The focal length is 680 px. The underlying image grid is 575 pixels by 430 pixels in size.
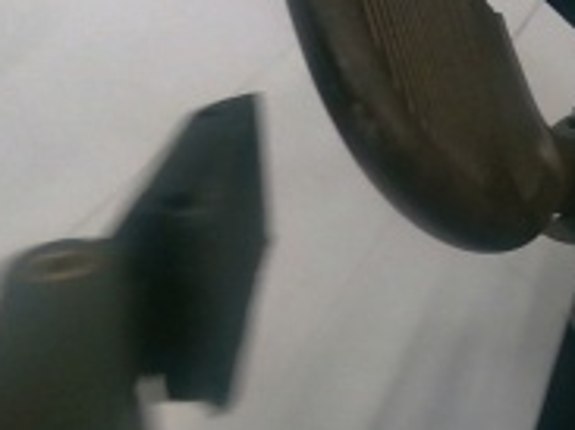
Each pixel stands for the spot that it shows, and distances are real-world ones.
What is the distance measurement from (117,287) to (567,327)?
313 mm

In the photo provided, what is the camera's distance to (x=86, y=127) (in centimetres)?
27.2

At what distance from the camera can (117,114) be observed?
0.919 ft

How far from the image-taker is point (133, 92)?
0.947ft

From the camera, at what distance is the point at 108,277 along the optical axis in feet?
0.27

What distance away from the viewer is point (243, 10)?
1.120 ft

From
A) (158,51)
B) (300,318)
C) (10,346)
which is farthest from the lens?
(158,51)

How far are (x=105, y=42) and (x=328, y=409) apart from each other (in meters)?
0.17

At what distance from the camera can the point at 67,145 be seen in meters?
0.26

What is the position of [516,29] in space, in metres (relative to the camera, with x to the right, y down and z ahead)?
(0.160, -0.129, 0.458)

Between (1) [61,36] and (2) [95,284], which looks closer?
(2) [95,284]

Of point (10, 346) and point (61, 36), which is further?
point (61, 36)

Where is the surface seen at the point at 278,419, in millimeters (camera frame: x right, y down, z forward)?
(-3, 74, 249)

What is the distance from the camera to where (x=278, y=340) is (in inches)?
10.39

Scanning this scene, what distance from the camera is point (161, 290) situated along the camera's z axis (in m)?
0.09

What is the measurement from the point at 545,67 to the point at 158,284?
42.5cm

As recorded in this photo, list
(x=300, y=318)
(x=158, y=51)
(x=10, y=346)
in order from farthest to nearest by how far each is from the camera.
(x=158, y=51) → (x=300, y=318) → (x=10, y=346)

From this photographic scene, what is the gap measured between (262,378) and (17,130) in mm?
125

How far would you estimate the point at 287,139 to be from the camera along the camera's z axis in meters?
0.32

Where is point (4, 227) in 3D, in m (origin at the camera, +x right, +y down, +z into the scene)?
(-0.092, 0.004, 0.240)

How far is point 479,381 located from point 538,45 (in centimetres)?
27.0

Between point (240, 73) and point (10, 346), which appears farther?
point (240, 73)
